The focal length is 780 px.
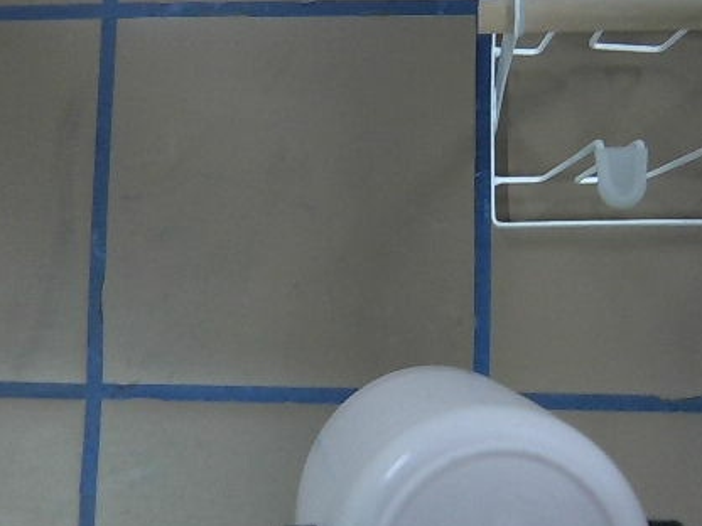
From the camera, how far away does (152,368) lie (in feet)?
1.62

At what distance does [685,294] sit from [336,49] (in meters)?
0.26

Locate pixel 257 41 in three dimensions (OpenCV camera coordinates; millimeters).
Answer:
(-58, -138, 499)

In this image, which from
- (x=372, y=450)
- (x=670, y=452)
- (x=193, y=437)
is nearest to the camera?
(x=372, y=450)

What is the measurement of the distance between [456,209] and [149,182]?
0.19 meters

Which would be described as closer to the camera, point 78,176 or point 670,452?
point 670,452

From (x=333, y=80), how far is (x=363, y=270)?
0.393 feet

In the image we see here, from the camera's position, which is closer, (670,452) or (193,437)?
(670,452)

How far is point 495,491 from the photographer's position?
140 millimetres

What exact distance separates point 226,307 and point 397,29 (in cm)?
20.1

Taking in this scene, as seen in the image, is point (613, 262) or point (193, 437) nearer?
point (613, 262)

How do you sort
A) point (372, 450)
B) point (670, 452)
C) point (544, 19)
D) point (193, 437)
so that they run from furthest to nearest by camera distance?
point (193, 437), point (670, 452), point (544, 19), point (372, 450)

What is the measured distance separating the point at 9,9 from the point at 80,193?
129mm

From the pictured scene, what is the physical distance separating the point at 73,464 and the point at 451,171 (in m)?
0.29

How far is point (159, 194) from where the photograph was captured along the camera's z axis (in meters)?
0.50

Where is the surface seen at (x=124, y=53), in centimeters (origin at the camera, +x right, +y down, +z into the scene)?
(-14.2, -13.2, 51.2)

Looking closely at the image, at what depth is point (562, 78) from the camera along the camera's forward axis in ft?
1.54

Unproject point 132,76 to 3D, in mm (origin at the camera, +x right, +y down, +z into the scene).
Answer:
(-136, -117, 510)

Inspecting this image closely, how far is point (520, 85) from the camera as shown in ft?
1.55

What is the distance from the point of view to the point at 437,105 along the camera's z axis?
47.9cm

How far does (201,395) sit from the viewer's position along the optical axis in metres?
0.49

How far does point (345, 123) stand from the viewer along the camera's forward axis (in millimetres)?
487

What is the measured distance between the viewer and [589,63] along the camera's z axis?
1.530 ft
